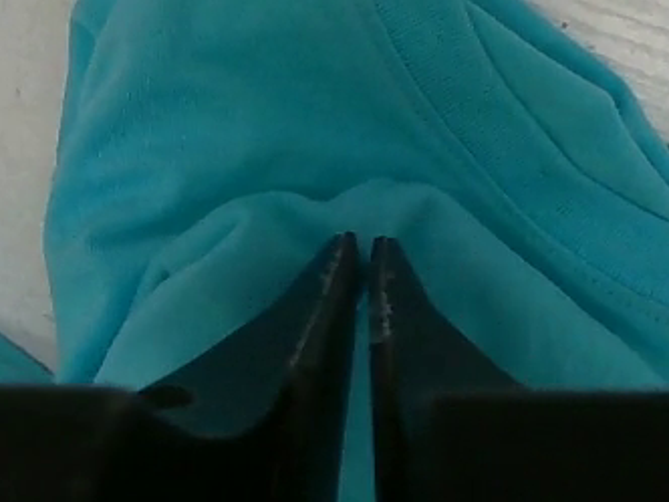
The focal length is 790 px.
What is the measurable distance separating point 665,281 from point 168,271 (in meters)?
0.10

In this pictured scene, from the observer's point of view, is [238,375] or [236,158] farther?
[236,158]

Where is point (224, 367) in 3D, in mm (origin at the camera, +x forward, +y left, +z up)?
(89, 12, -13)

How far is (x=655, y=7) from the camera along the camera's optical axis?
0.519ft

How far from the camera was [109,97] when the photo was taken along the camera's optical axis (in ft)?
0.53

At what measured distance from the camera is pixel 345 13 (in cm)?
15.4

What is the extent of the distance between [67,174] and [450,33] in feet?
0.28

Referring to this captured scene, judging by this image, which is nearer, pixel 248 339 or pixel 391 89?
pixel 248 339

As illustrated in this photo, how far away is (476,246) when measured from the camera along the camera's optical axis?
15.9 centimetres

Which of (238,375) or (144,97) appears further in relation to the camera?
(144,97)

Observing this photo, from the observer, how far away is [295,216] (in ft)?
0.53

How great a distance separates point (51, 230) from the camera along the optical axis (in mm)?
175

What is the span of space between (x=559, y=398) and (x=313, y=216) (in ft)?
0.42

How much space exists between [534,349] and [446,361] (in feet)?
0.23

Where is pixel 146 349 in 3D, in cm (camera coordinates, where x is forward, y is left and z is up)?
(15.8, 3.6, -1.9)

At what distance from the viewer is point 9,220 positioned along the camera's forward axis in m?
0.20

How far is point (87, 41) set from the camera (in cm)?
17.1

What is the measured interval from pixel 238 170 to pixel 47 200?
5.7 cm

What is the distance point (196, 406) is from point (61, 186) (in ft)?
0.36

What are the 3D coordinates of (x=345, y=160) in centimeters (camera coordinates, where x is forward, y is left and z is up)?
(16.3, -0.2, 1.9)

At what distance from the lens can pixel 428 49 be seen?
155mm
